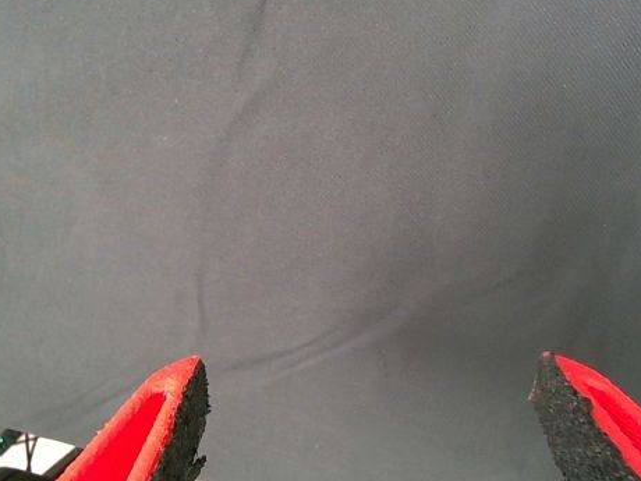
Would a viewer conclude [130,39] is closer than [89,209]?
Yes

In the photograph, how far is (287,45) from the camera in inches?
7.33

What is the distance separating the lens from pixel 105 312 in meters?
0.229

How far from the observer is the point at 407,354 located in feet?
0.710

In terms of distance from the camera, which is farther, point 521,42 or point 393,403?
point 393,403

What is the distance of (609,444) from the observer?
75 mm

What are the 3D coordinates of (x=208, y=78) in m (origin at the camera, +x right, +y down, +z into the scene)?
(-0.040, -0.058, 0.194)

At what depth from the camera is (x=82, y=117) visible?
0.669 ft

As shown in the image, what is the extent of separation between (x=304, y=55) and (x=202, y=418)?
0.437ft

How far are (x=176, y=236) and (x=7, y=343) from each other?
0.330 ft

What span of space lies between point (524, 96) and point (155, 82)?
130 millimetres

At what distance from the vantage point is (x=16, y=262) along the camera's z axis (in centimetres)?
22.8

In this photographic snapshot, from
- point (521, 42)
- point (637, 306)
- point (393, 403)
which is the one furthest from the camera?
point (393, 403)

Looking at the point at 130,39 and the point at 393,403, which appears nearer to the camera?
the point at 130,39

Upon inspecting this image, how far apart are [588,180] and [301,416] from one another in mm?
148

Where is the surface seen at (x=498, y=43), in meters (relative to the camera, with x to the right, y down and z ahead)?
(0.059, -0.065, 0.177)

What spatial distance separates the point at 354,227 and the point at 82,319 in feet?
0.411

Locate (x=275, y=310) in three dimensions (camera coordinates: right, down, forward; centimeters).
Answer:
(-1.8, 2.8, 21.9)

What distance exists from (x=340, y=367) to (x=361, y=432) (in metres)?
0.033

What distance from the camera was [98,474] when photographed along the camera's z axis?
0.233 feet

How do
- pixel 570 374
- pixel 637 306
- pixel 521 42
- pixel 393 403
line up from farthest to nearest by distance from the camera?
pixel 393 403 > pixel 637 306 > pixel 521 42 > pixel 570 374

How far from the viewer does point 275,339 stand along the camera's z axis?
22.3 centimetres

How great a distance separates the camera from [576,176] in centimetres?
18.6
